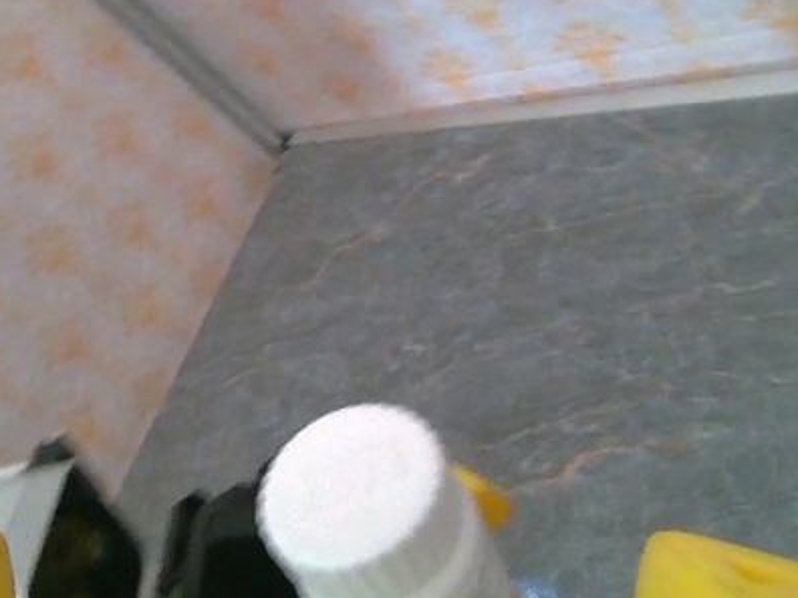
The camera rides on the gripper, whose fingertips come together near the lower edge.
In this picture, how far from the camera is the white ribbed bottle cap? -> 16.1 centimetres
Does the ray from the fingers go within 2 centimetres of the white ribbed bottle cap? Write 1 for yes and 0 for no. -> 0
